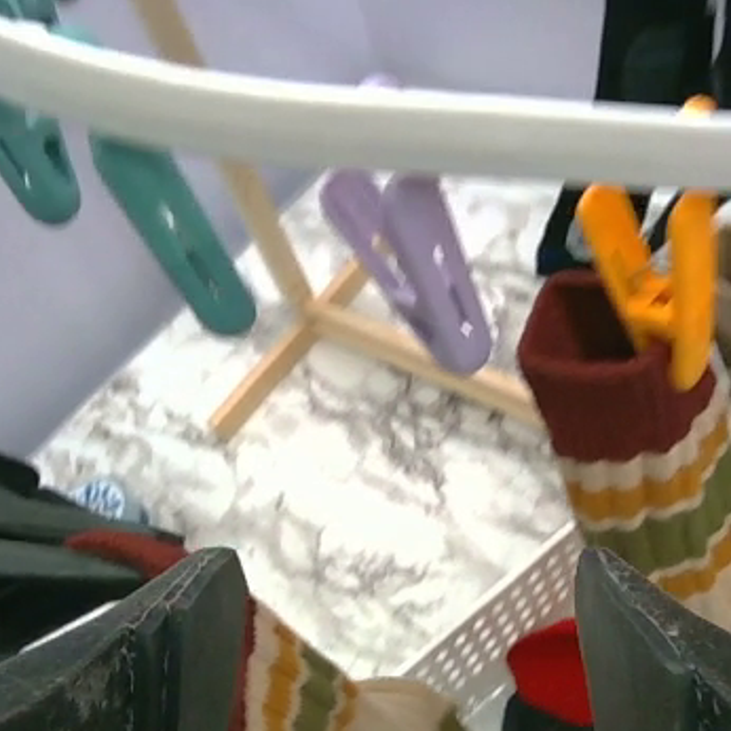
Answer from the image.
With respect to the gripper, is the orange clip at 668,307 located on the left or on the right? right
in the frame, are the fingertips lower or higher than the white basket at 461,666 higher
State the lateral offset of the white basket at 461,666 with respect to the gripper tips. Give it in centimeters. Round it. right by 2 centimeters
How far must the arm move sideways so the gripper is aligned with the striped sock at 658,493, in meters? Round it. right by 0.07 meters
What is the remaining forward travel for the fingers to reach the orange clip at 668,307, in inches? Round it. 3 inches
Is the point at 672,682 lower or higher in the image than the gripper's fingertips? lower
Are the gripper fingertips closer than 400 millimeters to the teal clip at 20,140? yes
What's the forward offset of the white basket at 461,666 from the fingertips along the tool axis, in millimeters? 155 millimeters
